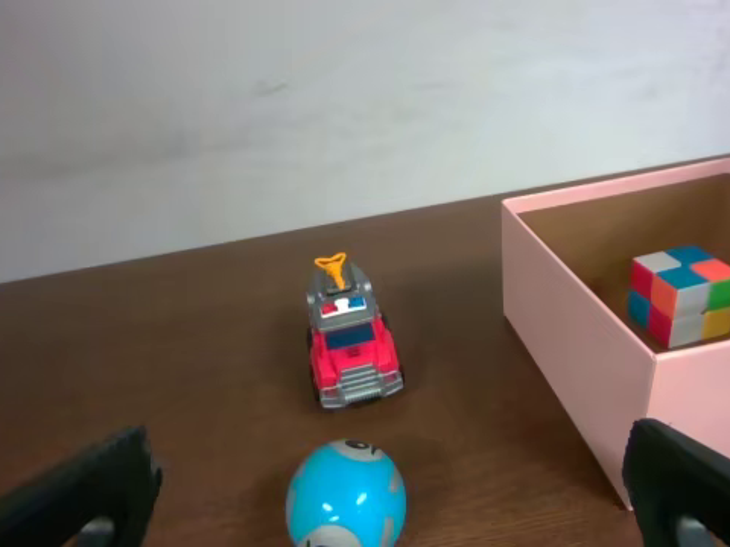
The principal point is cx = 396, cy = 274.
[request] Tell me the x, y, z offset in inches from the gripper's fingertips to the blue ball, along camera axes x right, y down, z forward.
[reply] (-0.8, 2.6, 5.2)
